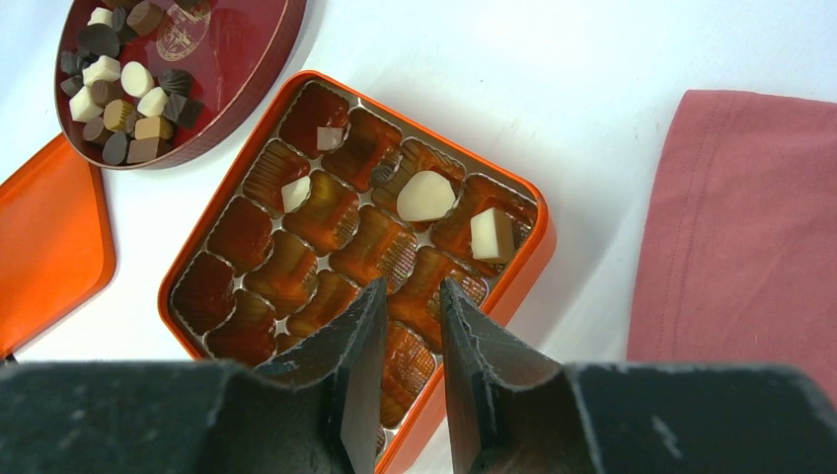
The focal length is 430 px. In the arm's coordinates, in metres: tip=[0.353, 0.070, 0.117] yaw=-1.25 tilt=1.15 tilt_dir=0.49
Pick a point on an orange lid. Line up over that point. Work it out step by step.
Orange lid: at (56, 241)
Spot straight below the gripper: (480, 308)
Offset right in the image ≈ -0.412 m
Offset up in the image ≈ 0.072 m
Image right, in the arm's axes = (cos(yaw), sin(yaw)) = (cos(-1.25), sin(-1.25)) = (0.315, -0.949)
Image up, in the arm's axes = (-sin(yaw), cos(yaw)) = (0.949, 0.315)
Move = offset right · image right + offset up · image up = -0.412 · (0.315, -0.949) + 0.072 · (0.949, 0.315) = (-0.061, 0.414) m
Goal = tip + move = (0.353, 0.070) + (-0.061, 0.414) = (0.292, 0.484) m
Length of the move = √((-0.061)² + 0.414²) = 0.418 m
Lined up before moving (within 0.02 m)? 0.418 ≥ 0.02, so no
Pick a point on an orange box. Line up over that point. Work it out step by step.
Orange box: at (271, 271)
Spot straight below the gripper: (480, 308)
Offset right in the image ≈ -0.125 m
Offset up in the image ≈ 0.023 m
Image right, in the arm's axes = (cos(yaw), sin(yaw)) = (cos(-1.25), sin(-1.25)) = (0.315, -0.949)
Image up, in the arm's axes = (-sin(yaw), cos(yaw)) = (0.949, 0.315)
Move = offset right · image right + offset up · image up = -0.125 · (0.315, -0.949) + 0.023 · (0.949, 0.315) = (-0.018, 0.126) m
Goal = tip + move = (0.353, 0.070) + (-0.018, 0.126) = (0.335, 0.196) m
Length of the move = √((-0.018)² + 0.126²) = 0.127 m
Lined up before moving (within 0.02 m)? 0.127 ≥ 0.02, so no
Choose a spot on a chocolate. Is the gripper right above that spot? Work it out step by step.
Chocolate: at (182, 111)
Spot straight below the gripper: (480, 308)
Offset right in the image ≈ -0.247 m
Offset up in the image ≈ 0.168 m
Image right, in the arm's axes = (cos(yaw), sin(yaw)) = (cos(-1.25), sin(-1.25)) = (0.315, -0.949)
Image up, in the arm's axes = (-sin(yaw), cos(yaw)) = (0.949, 0.315)
Move = offset right · image right + offset up · image up = -0.247 · (0.315, -0.949) + 0.168 · (0.949, 0.315) = (0.082, 0.287) m
Goal = tip + move = (0.353, 0.070) + (0.082, 0.287) = (0.435, 0.357) m
Length of the move = √(0.082² + 0.287²) = 0.298 m
Lined up (within 0.02 m)? 0.298 ≥ 0.02, so no
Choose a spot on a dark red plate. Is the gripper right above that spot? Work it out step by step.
Dark red plate: at (225, 39)
Spot straight below the gripper: (480, 308)
Offset right in the image ≈ -0.220 m
Offset up in the image ≈ 0.239 m
Image right, in the arm's axes = (cos(yaw), sin(yaw)) = (cos(-1.25), sin(-1.25)) = (0.315, -0.949)
Image up, in the arm's axes = (-sin(yaw), cos(yaw)) = (0.949, 0.315)
Move = offset right · image right + offset up · image up = -0.220 · (0.315, -0.949) + 0.239 · (0.949, 0.315) = (0.158, 0.284) m
Goal = tip + move = (0.353, 0.070) + (0.158, 0.284) = (0.511, 0.354) m
Length of the move = √(0.158² + 0.284²) = 0.325 m
Lined up (within 0.02 m)? 0.325 ≥ 0.02, so no
